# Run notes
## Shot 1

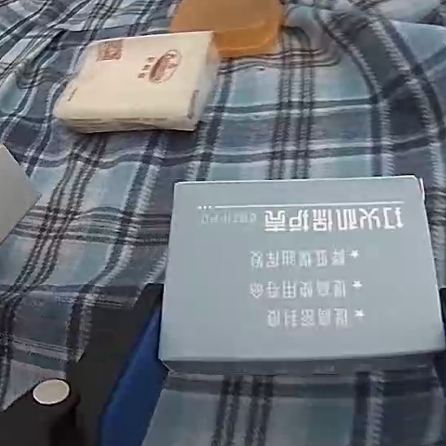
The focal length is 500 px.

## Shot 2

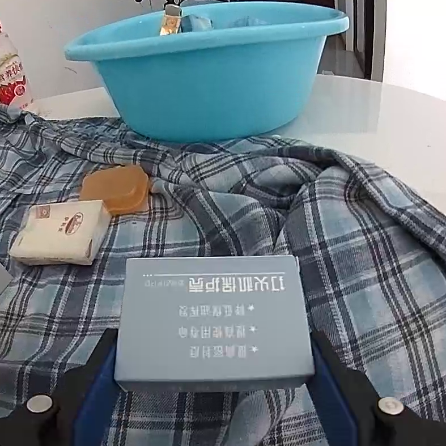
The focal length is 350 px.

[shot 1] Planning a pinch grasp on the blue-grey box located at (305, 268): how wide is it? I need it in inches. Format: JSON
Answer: {"answer_in": 2.4}
